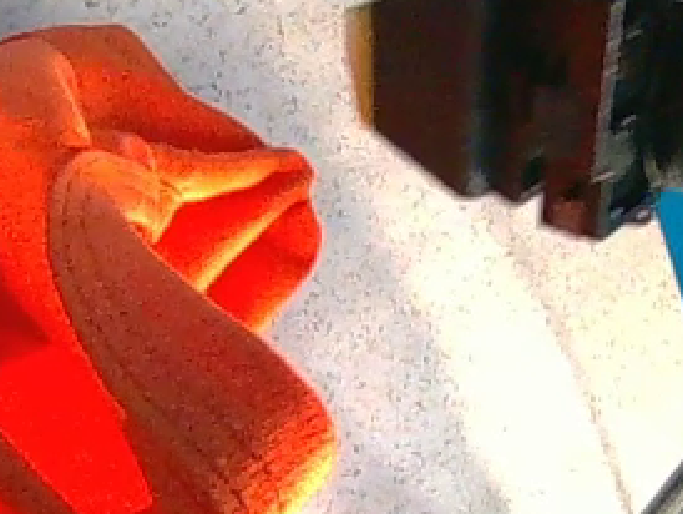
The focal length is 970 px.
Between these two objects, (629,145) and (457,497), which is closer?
(629,145)

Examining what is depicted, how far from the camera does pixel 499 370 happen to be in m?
0.536

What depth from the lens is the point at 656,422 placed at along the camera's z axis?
0.653m

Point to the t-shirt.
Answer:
(153, 368)

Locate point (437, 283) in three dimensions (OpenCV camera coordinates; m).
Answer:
(0.047, 0.014, 0.507)

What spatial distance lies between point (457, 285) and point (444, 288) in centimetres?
1.0

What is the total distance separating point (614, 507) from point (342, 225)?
0.272 m

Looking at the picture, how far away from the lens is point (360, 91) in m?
0.268

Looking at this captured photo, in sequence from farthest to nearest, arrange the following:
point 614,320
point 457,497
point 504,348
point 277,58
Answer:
1. point 614,320
2. point 504,348
3. point 457,497
4. point 277,58

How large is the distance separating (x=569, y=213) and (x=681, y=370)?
0.494 m

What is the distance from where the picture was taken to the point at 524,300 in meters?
0.563

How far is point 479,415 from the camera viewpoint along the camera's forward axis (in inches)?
20.37

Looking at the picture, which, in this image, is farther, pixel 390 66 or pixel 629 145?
pixel 390 66

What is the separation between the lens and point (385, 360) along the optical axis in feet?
1.539

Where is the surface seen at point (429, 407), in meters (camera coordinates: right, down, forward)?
(0.042, 0.075, 0.489)

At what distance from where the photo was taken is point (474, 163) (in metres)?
0.252

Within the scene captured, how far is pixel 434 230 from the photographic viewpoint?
51.1cm

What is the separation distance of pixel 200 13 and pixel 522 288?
0.250 metres
